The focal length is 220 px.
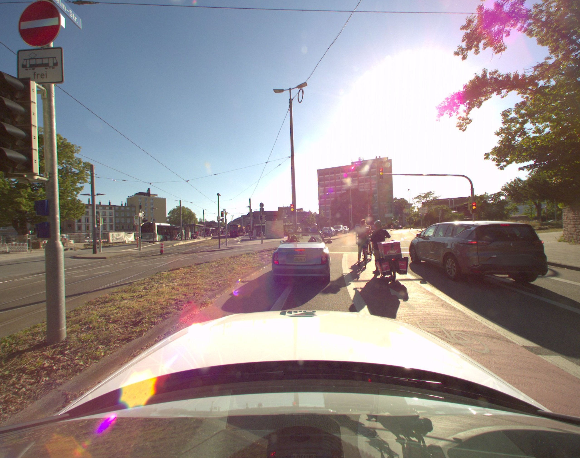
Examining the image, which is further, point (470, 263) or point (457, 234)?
point (457, 234)

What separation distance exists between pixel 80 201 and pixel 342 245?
50.6 metres

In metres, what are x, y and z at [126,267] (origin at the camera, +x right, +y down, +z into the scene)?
(-7.91, 1.83, 10.85)

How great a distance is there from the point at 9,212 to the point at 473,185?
5908 centimetres

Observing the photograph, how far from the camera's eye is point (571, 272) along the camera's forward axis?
679 centimetres

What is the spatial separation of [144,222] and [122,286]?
1785 centimetres

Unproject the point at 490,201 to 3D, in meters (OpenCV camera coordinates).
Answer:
(70.07, -9.46, 75.55)

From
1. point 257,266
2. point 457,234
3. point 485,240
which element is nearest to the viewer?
point 485,240

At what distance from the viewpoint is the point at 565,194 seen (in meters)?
12.1

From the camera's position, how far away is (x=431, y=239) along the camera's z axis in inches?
288

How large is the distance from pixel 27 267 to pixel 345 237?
92.5 feet

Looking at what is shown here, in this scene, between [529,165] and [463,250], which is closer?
[463,250]

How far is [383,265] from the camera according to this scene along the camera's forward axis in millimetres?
6067

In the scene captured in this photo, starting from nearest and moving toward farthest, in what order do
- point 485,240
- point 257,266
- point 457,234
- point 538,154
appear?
point 485,240 → point 457,234 → point 257,266 → point 538,154

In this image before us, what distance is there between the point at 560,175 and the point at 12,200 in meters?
61.4

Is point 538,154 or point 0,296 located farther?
point 538,154

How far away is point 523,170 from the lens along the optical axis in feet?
43.9

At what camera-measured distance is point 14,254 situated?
24.0m

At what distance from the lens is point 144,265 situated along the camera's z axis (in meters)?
10.9

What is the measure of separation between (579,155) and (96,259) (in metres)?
29.0

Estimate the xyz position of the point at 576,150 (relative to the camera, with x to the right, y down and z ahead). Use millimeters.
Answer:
(14796, -3976, 10994)

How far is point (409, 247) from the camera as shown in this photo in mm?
9375

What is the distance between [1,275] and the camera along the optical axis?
32.8 feet
